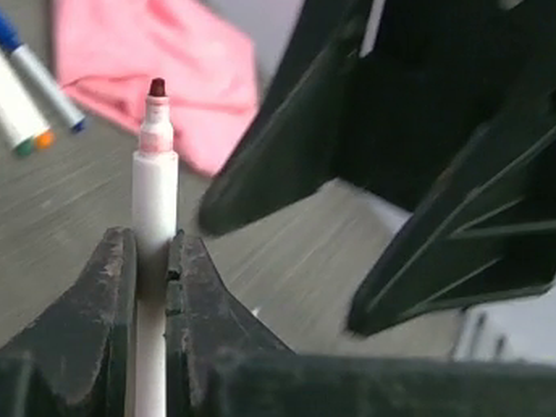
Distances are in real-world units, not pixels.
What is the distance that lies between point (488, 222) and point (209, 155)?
0.35 m

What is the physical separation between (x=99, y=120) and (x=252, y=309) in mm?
173

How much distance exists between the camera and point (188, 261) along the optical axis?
0.409 feet

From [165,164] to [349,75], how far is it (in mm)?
126

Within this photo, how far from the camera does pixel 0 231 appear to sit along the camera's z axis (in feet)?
1.22

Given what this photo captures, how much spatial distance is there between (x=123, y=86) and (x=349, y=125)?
0.28 metres

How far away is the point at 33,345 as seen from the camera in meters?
0.08

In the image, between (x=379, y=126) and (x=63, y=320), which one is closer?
(x=63, y=320)

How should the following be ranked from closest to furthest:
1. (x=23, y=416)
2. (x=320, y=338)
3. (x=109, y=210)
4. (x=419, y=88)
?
(x=23, y=416)
(x=419, y=88)
(x=109, y=210)
(x=320, y=338)

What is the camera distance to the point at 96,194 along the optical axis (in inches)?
17.46

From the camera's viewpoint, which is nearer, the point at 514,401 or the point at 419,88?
the point at 514,401

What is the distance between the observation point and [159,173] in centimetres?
13.4

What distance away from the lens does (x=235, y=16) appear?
74.5 cm

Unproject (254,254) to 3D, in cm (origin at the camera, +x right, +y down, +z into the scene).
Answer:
(-2.0, 3.4, 53.8)

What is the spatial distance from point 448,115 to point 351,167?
4.1 cm

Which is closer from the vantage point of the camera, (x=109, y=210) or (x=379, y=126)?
(x=379, y=126)

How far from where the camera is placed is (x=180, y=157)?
0.53m

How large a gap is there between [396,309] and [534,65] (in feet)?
0.25

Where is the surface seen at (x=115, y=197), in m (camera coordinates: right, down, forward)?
(-0.109, -0.007, 0.456)

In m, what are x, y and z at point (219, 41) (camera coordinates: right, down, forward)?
(-0.056, -0.156, 0.643)

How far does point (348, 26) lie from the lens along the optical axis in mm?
232

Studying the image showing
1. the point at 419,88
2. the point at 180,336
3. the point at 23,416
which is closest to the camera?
the point at 23,416

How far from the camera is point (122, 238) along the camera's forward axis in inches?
5.42
